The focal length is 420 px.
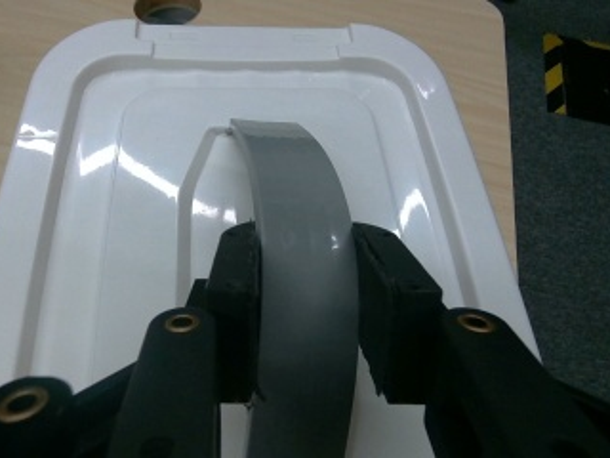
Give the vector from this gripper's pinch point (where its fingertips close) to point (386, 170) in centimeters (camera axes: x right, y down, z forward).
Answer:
(4.7, -4.0, 13.1)

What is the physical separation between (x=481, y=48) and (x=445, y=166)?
5.52 inches

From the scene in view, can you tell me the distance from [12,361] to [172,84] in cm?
16.8

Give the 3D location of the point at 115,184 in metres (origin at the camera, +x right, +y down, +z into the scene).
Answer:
(-0.098, -0.023, 0.206)

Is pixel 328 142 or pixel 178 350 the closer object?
pixel 178 350

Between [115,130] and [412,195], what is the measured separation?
16.8 cm

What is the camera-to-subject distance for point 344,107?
25.8 centimetres

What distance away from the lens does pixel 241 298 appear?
70mm

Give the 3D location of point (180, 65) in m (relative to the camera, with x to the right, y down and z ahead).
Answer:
(-0.075, -0.097, 0.241)

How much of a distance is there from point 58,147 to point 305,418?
0.618ft

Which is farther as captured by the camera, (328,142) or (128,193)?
(328,142)

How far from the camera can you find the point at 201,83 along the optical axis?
0.24 meters

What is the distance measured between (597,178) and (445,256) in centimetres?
118.2

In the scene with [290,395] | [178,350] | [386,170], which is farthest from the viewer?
[386,170]

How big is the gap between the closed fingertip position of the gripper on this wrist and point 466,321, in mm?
50

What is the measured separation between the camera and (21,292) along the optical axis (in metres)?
0.16

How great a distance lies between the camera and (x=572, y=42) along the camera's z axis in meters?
1.40

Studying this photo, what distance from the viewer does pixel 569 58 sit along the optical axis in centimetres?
135.0

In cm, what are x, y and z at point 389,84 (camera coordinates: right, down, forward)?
(5.4, -9.2, 26.9)

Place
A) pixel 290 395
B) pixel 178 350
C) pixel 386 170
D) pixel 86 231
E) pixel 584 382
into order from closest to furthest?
pixel 178 350
pixel 290 395
pixel 86 231
pixel 386 170
pixel 584 382

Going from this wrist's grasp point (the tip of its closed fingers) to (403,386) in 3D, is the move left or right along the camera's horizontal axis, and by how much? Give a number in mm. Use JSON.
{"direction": "right", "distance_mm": 18}

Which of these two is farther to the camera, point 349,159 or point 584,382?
point 584,382

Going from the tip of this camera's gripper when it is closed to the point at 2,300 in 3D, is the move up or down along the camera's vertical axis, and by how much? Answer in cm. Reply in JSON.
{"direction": "down", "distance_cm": 2.3}

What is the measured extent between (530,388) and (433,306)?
2.0 cm

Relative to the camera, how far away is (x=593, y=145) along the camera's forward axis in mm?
1215

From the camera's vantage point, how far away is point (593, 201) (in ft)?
3.69

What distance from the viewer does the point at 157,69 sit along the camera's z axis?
0.24 meters
